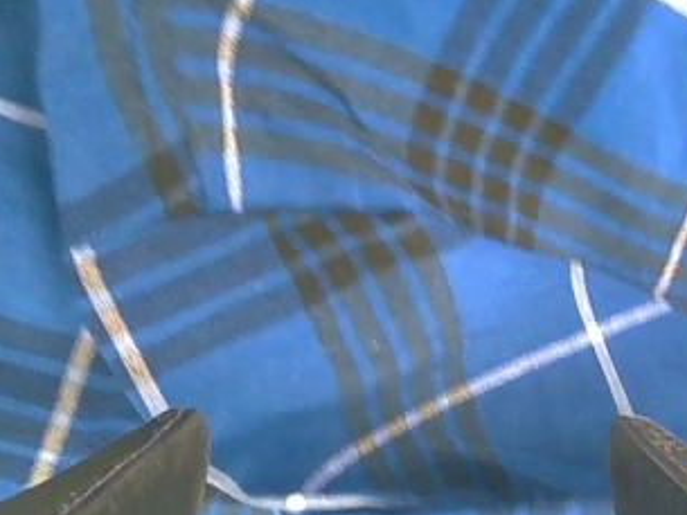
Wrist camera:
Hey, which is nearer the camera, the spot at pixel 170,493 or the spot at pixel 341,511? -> the spot at pixel 170,493
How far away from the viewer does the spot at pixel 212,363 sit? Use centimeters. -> 19.0 centimeters
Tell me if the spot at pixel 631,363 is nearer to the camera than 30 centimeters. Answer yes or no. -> yes
